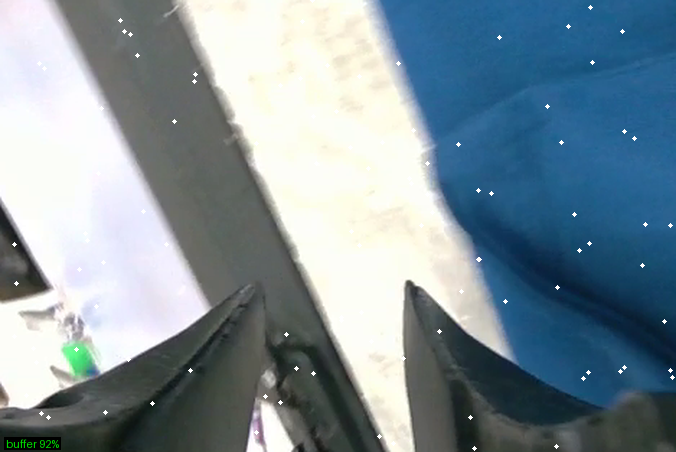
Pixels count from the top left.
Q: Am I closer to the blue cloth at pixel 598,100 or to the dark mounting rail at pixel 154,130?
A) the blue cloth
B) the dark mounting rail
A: A) the blue cloth
